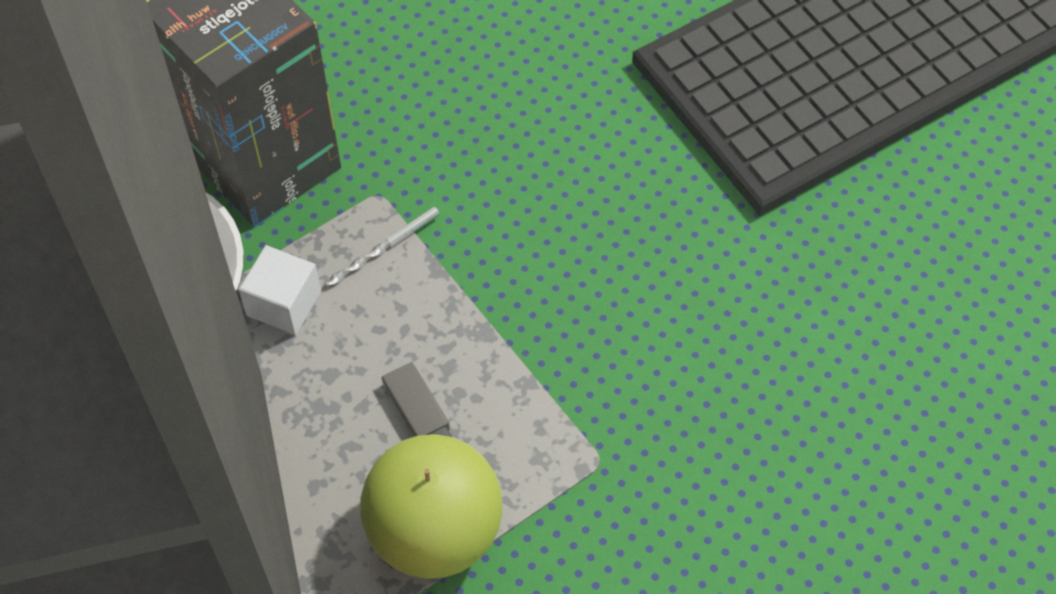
> The box at (251, 97) is how far from the camera (metres)?
approx. 0.852 m
> Compute the depth of the plug at (416, 402) in camera coordinates. [metres]
approx. 0.870 m
> Depth to the point at (953, 45), please. [metres]
approx. 0.983 m
> How far apart, point to point, are the box at (251, 97) and the point at (503, 277) (metres)?
approx. 0.173 m
> From this vantage point, how far off is the point at (503, 277) (metres)?
approx. 0.922 m
> Guess how far the block at (280, 289) is from the lens. [metres]
approx. 0.881 m
> I want to know how far the point at (314, 4) is from the camera. [metres]
approx. 1.020 m
